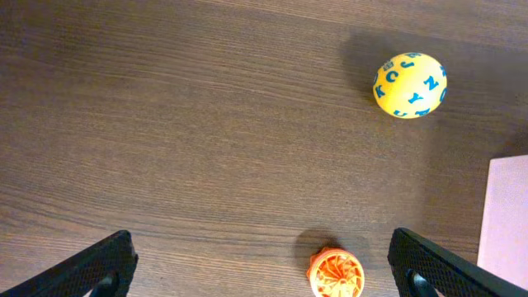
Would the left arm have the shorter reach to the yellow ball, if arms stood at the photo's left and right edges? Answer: No
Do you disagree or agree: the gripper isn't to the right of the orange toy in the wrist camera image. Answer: Agree
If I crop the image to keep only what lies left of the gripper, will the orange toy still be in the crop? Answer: No
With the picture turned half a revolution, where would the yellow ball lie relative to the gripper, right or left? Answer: Left
